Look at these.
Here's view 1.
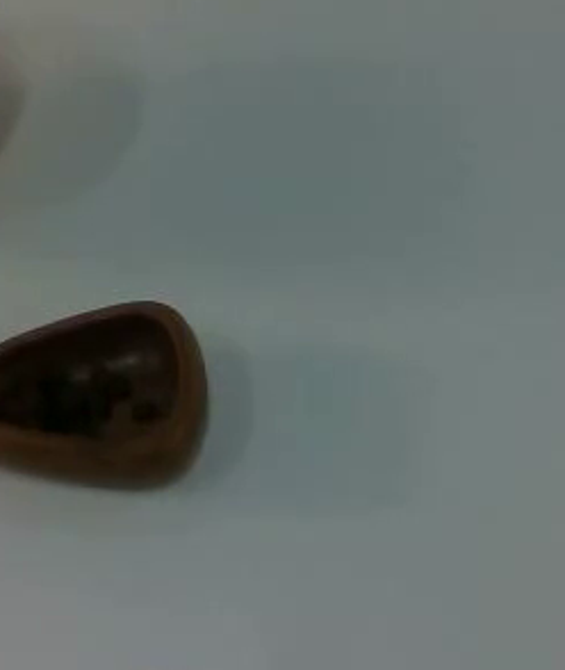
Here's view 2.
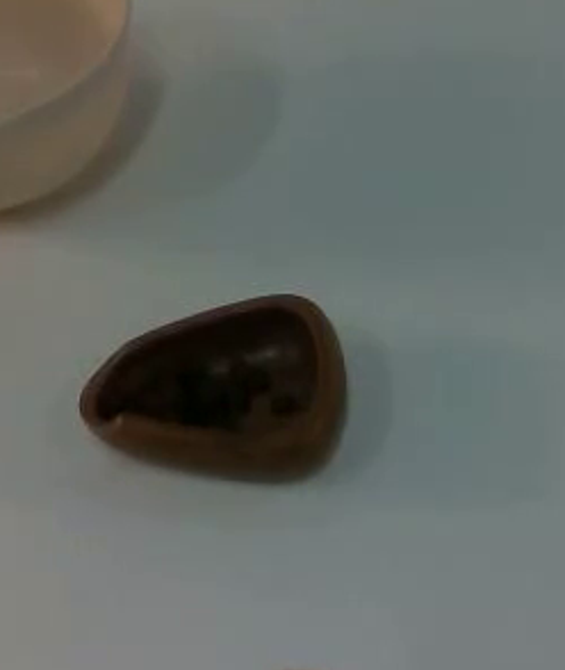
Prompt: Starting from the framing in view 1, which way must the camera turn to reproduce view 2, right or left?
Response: left

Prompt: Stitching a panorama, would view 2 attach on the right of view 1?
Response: no

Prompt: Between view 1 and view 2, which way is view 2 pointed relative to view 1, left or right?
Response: left

